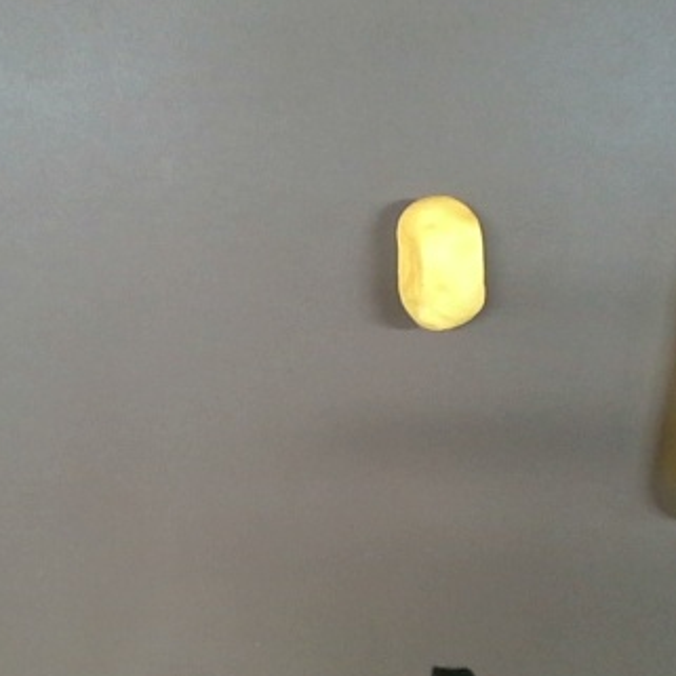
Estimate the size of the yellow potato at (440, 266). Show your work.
Actual span: about 8.9 cm
Endpoints: (438, 196), (443, 329)
Span in the image = sqrt((443 - 438)^2 + (329 - 196)^2) = 133 px
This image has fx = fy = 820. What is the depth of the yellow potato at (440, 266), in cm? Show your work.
Depth = focal length * actual span / span in the image = 820 * 8.9 / 133 = 54.9 cm
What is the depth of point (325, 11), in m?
0.55
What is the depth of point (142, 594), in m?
0.67
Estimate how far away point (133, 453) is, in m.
0.64
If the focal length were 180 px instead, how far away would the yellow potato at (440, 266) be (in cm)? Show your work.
Depth = focal length * actual span / span in the image = 180 * 8.9 / 133 = 12.0 cm
